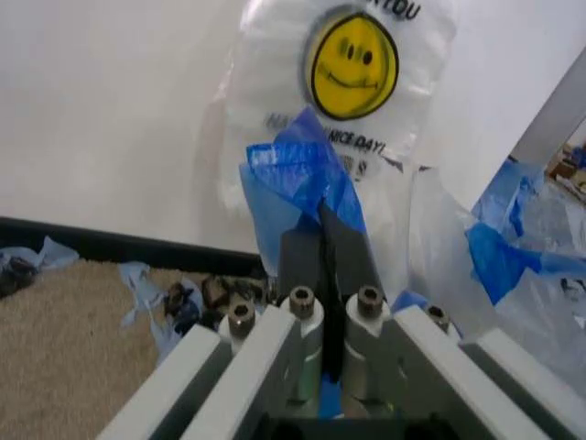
measured depth of the point at (x=349, y=291): 4 in.
the point at (x=152, y=213) observed depth: 20 in.
the point at (x=320, y=314) distance from viewpoint: 3 in.
